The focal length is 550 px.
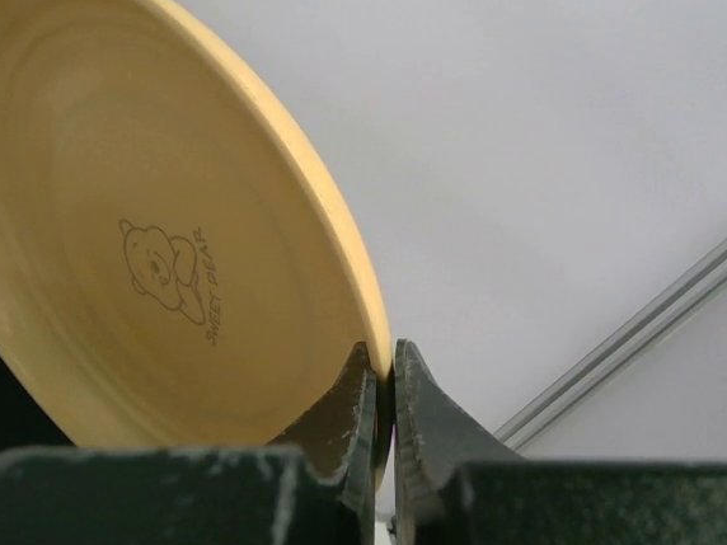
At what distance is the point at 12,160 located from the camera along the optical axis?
7.44 inches

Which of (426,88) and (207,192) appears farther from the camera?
(426,88)

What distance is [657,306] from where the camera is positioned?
60.6 cm

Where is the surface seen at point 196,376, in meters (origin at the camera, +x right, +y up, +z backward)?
(-0.060, -0.038, -0.200)

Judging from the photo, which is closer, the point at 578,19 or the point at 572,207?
the point at 578,19

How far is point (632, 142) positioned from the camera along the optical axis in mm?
519

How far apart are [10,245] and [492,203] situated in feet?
1.380

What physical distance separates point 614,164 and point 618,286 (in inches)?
5.94

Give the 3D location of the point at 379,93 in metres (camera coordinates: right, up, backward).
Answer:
(0.014, 0.152, -0.470)

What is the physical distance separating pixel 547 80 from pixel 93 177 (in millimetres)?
413

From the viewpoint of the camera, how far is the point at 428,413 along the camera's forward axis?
0.092 meters

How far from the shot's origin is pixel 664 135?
1.701 ft

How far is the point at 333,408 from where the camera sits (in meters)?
0.096

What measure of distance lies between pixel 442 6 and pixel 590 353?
16.89 inches

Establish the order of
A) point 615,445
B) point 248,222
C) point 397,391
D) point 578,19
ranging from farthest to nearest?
1. point 615,445
2. point 578,19
3. point 248,222
4. point 397,391

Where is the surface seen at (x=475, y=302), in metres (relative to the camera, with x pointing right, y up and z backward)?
(0.124, -0.034, -0.593)

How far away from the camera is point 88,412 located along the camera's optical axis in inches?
8.43

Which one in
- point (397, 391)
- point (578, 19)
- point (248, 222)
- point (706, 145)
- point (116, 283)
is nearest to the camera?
point (397, 391)

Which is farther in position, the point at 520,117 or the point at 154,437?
the point at 520,117

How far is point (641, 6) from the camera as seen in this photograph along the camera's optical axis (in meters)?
0.459

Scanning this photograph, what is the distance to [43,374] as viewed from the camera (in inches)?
8.42

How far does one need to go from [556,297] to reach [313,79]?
1.146 feet

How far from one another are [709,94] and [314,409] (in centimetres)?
56.3
